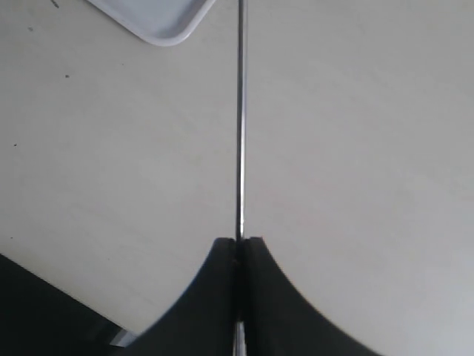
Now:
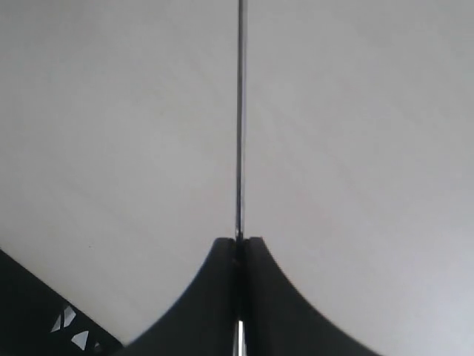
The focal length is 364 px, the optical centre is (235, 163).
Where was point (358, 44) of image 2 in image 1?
[276, 75]
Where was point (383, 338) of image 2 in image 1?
[352, 289]
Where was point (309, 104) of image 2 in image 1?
[253, 120]
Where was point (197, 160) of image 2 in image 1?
[182, 173]
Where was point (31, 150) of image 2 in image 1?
[59, 188]
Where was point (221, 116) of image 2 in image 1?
[194, 138]
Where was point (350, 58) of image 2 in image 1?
[273, 85]
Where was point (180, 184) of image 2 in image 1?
[173, 193]
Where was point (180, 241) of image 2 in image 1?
[179, 239]
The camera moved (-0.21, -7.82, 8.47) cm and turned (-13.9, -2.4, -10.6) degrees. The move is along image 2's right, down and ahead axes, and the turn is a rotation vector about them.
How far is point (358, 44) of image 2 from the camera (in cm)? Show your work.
Match in image 1: (276, 75)
Lens distortion: small
Corrected for the turn = (276, 75) rotated by (13.9, 2.4, 10.6) degrees = (322, -15)
Parallax in y = -15 - 44 = -59 px
Pixels from centre = -15 - 163 = -178 px
Depth = (focal length · move down - pixels from centre · move ahead) / parallax = (364 · (-7.82) - (-178) · 8.47) / (-59) = (-2846.48 - (-1507.66)) / (-59) = -1338.82 / (-59) = 22.7 cm
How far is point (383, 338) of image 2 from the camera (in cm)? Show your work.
Match in image 1: (352, 289)
Lens distortion: small
Corrected for the turn = (352, 289) rotated by (13.9, 2.4, 10.6) degrees = (345, 217)
Parallax in y = 217 - 338 = -121 px
Pixels from centre = 217 - 163 = 54 px
Depth = (focal length · move down - pixels from centre · move ahead) / parallax = (364 · (-7.82) - 54 · 8.47) / (-121) = (-2846.48 - 457.38) / (-121) = -3303.86 / (-121) = 27.3 cm
